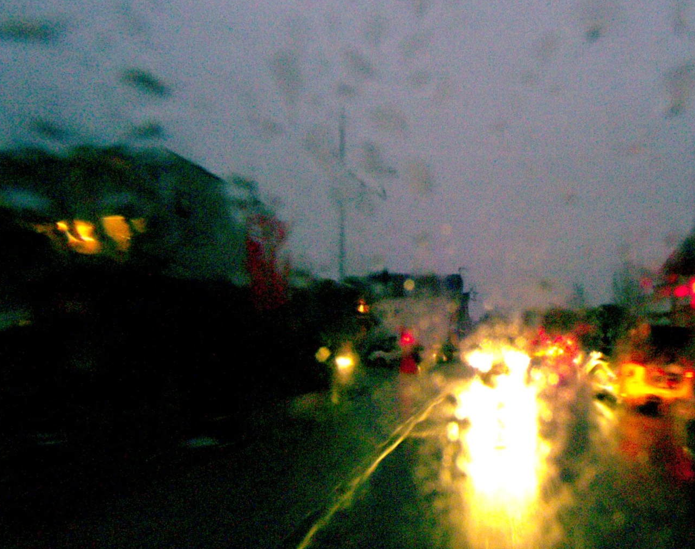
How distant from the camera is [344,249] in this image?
13348 mm

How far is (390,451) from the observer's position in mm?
7722

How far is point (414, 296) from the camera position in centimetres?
4796

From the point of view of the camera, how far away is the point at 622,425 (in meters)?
8.83

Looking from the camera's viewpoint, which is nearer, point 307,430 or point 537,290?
point 307,430

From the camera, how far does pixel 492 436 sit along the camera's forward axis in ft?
27.6

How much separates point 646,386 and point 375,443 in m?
7.01

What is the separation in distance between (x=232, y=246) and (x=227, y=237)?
26.3 inches

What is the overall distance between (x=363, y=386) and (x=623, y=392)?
10278 millimetres

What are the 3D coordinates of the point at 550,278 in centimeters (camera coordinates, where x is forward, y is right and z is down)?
(4553, 1970, 3)

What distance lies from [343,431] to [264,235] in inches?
522

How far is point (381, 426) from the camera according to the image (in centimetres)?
994

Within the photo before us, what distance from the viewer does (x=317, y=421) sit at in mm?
10859

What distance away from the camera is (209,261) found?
31.4 metres

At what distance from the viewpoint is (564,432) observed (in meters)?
8.29

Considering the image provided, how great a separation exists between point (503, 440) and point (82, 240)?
1106 cm

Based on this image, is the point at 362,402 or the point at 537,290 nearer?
the point at 362,402

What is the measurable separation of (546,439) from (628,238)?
1837 cm

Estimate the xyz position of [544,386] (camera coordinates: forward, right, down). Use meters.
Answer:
(17.67, 7.55, 4.25)

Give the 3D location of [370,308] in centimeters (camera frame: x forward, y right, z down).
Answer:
(4988, 250, 336)

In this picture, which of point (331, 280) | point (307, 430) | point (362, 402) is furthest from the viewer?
point (331, 280)

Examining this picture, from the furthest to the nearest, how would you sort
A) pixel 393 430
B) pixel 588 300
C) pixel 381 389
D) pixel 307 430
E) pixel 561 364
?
pixel 561 364
pixel 588 300
pixel 381 389
pixel 307 430
pixel 393 430

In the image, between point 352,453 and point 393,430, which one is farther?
point 393,430
